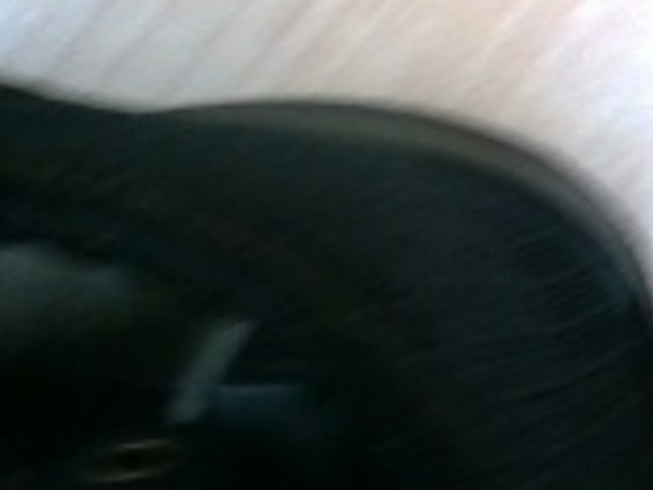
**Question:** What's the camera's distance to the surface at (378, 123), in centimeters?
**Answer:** That's 14.5 centimeters.

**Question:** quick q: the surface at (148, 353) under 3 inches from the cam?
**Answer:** no

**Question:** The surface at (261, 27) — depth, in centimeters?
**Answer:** I'd say 14.6 centimeters.

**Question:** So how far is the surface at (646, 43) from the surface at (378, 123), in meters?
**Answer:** Close to 0.045 meters.

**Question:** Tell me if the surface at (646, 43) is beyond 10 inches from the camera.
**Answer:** no

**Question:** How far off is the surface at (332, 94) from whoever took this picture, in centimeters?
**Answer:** About 14.6 centimeters.

